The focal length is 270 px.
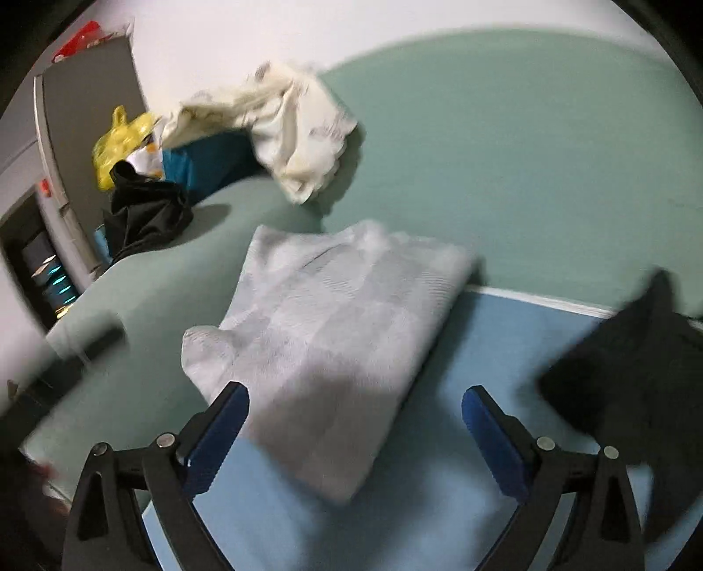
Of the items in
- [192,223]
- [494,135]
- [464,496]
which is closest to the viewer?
[464,496]

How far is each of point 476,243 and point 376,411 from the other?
0.26 m

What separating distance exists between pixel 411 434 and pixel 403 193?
0.31 m

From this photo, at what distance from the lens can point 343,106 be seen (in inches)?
12.95

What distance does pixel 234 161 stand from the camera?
0.43 metres

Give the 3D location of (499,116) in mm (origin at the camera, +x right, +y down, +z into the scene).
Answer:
(170, -221, 226)

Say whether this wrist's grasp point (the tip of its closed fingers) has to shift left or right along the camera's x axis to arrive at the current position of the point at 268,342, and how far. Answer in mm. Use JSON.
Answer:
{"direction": "left", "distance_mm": 82}

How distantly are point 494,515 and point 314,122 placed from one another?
1.696 feet

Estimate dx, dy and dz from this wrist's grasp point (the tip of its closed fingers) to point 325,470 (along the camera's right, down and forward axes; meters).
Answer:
(-0.023, 0.098, 0.064)

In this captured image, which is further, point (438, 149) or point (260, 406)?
point (438, 149)

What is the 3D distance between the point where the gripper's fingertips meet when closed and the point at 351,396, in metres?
0.09

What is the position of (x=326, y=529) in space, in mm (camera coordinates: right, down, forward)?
(-24, 200, 182)

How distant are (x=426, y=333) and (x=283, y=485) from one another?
0.696 ft

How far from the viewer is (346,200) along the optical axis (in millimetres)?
429

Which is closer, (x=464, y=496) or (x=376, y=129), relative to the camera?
(x=464, y=496)

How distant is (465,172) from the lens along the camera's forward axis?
0.29 m

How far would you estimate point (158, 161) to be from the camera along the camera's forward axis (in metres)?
0.58

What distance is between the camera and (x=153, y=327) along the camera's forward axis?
0.916 feet

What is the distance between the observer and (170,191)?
0.32 meters

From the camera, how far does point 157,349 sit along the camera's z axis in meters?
0.28

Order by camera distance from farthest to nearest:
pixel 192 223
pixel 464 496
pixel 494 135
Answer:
pixel 192 223
pixel 494 135
pixel 464 496

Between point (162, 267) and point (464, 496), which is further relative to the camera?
point (162, 267)

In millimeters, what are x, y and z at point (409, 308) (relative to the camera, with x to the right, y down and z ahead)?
(51, 2, 241)

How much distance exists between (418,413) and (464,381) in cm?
6.0

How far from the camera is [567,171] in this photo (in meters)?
0.21

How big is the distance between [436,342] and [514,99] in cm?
31.4

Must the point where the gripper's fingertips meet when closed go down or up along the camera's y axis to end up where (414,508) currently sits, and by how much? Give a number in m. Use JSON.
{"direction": "down", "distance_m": 0.135}
